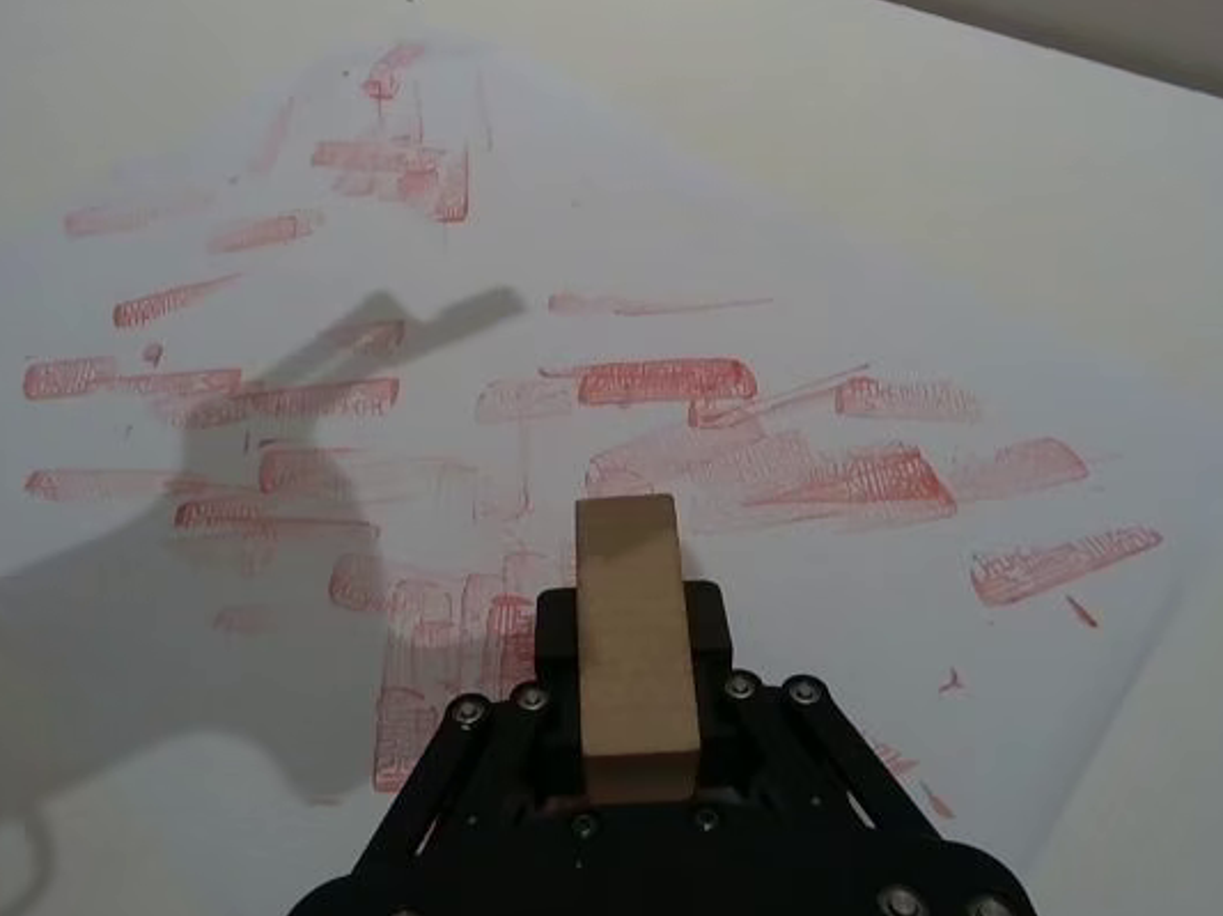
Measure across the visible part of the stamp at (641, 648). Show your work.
Actual size: about 1.8 cm
Opposite edges: (578, 652), (690, 646)
Apparent size = sqrt((690 - 578)^2 + (652 - 646)^2) = 112 px
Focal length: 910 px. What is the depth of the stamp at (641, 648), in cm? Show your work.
Distance from the camera = focal length * actual size / apparent size = 910 * 1.8 / 112 = 14.6 cm
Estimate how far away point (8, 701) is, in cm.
16.7
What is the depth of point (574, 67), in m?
0.245
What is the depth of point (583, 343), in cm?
19.2
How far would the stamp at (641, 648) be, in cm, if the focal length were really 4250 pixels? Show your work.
Distance from the camera = focal length * actual size / apparent size = 4250 * 1.8 / 112 = 68.3 cm
